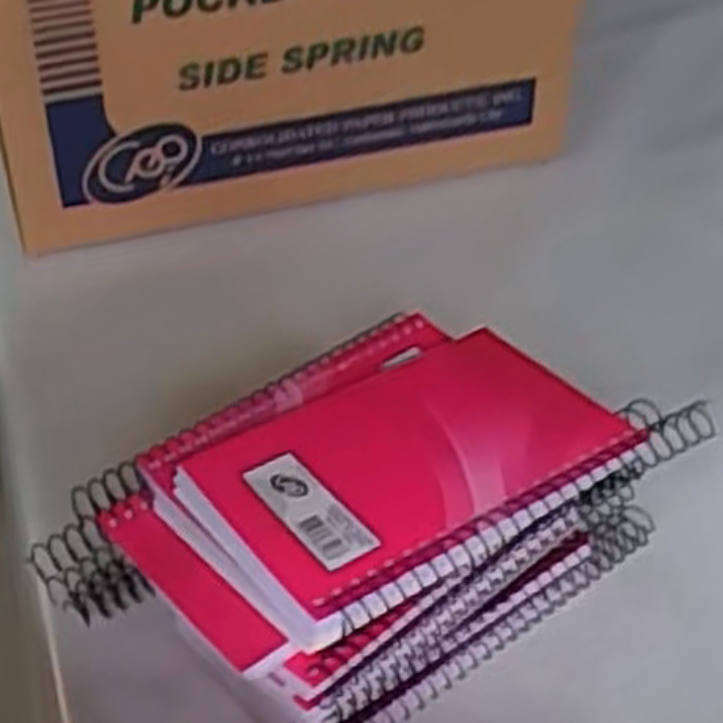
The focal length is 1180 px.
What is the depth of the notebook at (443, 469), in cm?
39.2
